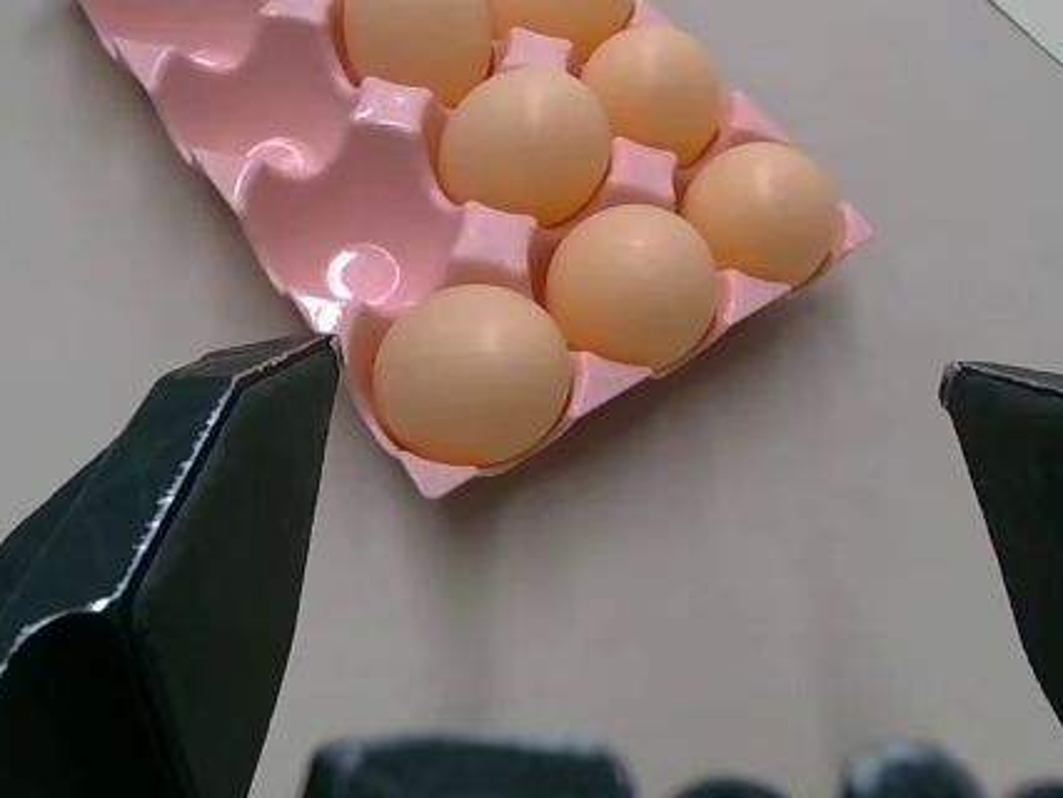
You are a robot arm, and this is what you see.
Input: Would you mind estimating how wide the egg near (470,367) is? A rough figure will do.
Output: 41 mm.
Input: Need depth of the egg near (470,367) from the camera. A rough figure will do.
Output: 199 mm.
